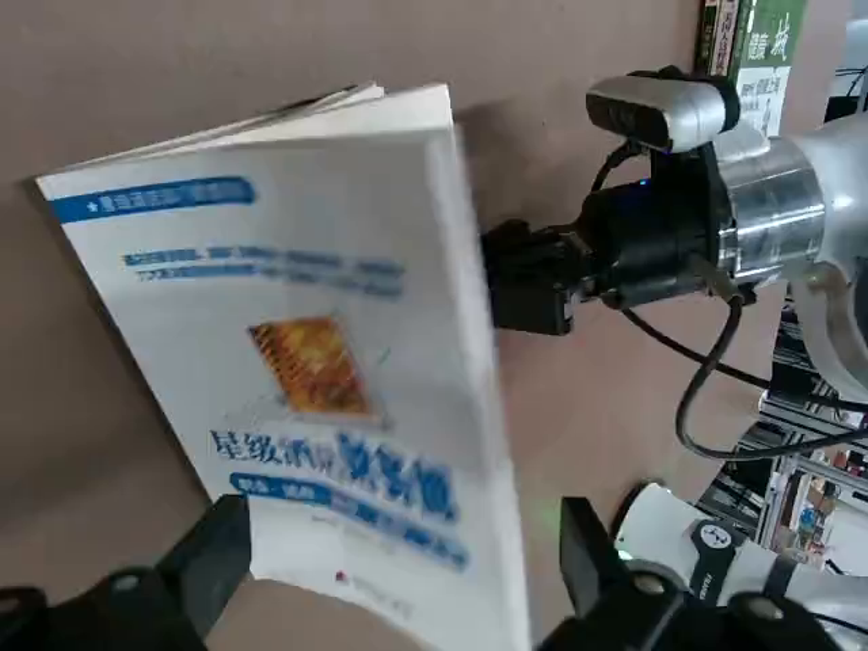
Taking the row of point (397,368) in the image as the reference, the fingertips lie below it.
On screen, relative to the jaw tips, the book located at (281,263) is higher.
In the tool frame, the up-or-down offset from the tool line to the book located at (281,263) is 7.1 cm up.
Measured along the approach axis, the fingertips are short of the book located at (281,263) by 3.1 cm.
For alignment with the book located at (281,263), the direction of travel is left.
